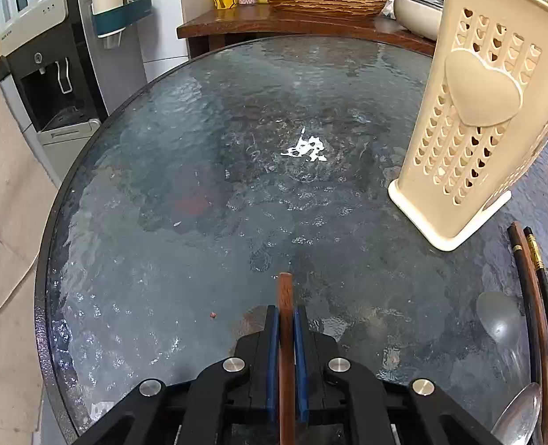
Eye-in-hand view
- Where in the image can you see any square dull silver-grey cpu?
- not in view
- The point at (x=282, y=11) further away than the chopstick at (x=287, y=370)? (Y/N)
- Y
